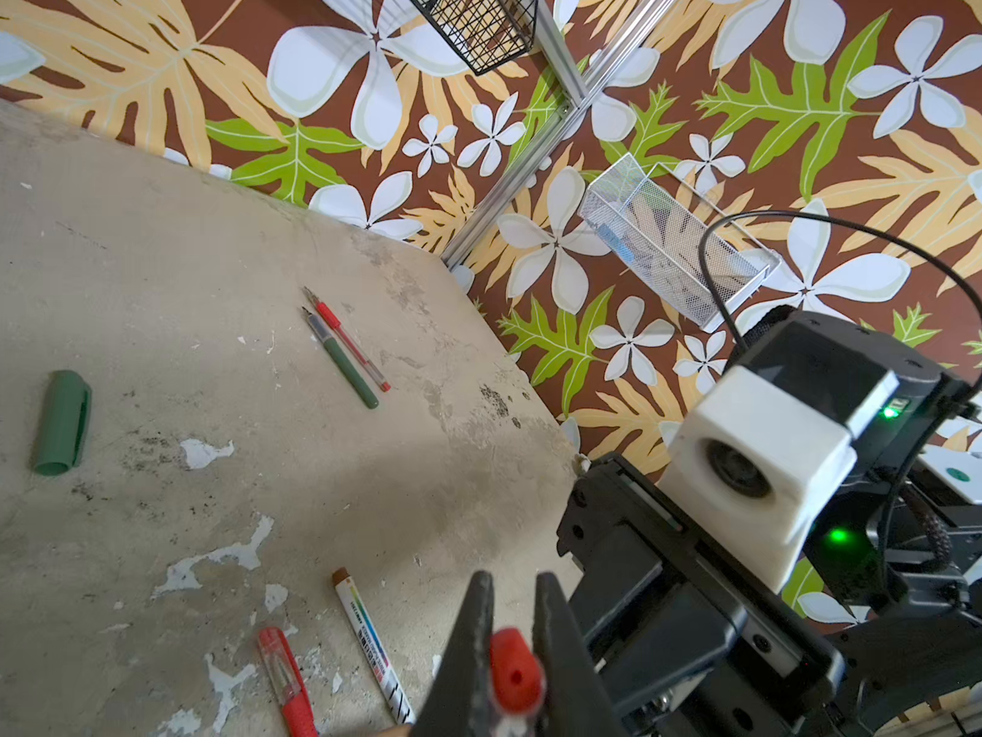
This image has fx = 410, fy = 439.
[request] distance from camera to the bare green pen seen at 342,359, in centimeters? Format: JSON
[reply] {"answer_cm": 41}
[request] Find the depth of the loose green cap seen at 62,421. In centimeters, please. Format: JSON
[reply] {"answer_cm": 21}
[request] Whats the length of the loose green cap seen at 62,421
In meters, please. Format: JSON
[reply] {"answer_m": 0.06}
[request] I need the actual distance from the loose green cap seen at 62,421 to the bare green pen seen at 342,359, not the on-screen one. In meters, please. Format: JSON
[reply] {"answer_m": 0.21}
